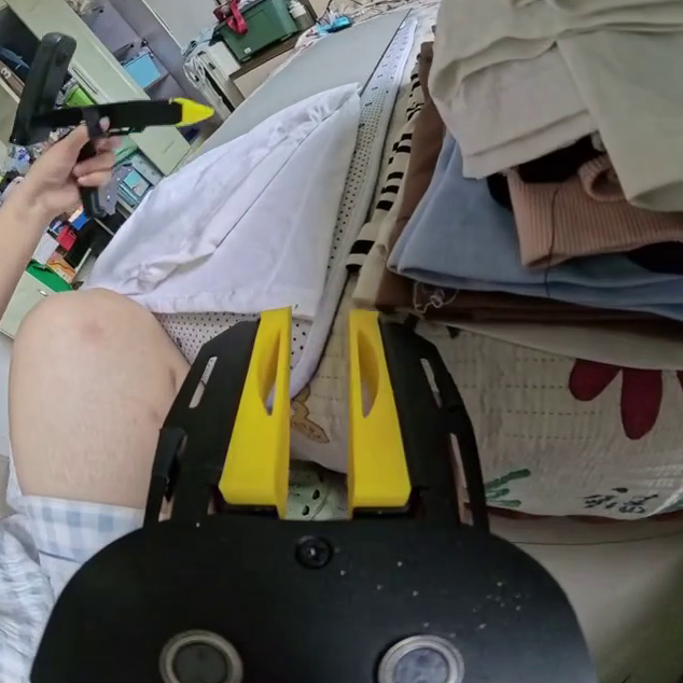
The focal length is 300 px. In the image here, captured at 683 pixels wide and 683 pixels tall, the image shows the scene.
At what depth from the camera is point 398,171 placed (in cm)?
29.0

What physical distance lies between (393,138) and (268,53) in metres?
2.466

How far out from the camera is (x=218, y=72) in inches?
71.38

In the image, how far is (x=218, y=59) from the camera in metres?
1.732

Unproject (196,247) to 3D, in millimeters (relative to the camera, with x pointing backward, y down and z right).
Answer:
(-378, -130, -200)

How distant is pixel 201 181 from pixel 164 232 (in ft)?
0.457

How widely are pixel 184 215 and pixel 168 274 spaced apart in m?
0.158

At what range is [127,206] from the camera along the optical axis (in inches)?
89.16

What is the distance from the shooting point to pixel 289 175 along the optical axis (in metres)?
0.362

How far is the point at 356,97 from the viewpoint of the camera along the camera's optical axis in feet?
1.387

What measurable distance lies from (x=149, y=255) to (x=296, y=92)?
614 mm

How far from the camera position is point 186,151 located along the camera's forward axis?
2751 millimetres

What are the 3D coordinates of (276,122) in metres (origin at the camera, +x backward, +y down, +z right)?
(-0.490, -0.425, -0.121)

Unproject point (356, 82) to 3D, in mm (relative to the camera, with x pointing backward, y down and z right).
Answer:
(-514, -556, 42)

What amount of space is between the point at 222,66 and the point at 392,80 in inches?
98.36

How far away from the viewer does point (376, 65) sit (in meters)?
0.553

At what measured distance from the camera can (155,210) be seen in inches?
21.94
